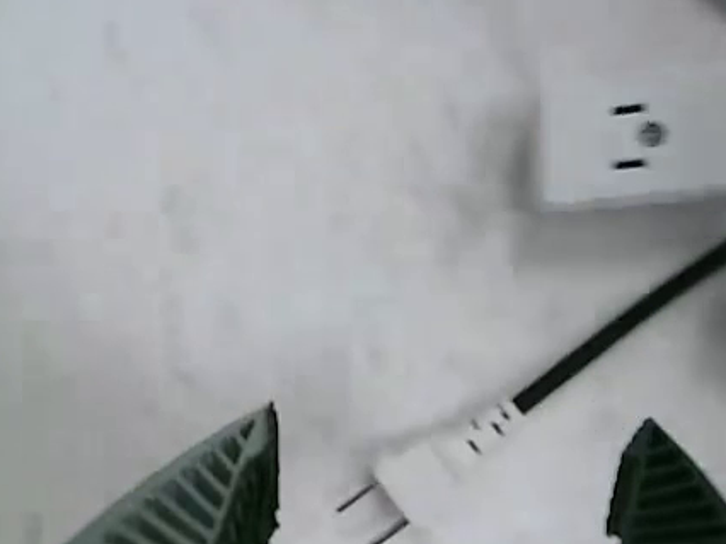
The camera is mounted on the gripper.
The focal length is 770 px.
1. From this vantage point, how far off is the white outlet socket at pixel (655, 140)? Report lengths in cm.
16.4 cm
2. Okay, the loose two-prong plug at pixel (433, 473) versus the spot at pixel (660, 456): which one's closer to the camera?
The spot at pixel (660, 456)
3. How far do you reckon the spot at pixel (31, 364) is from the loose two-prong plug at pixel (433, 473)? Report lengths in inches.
4.3 in
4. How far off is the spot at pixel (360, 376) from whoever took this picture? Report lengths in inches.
7.5 in
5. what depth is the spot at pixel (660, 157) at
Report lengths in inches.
6.5 in
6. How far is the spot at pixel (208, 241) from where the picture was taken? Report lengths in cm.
19.3 cm
